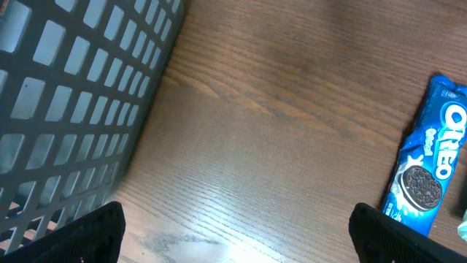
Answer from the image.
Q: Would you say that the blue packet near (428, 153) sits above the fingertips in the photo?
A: Yes.
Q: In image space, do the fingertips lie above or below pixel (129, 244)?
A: The fingertips appear above pixel (129, 244) in the picture.
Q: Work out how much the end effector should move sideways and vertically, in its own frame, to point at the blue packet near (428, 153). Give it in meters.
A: Move 0.215m right and 0.065m down.
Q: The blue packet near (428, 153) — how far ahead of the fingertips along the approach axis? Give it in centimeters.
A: About 15.3cm along the axis.
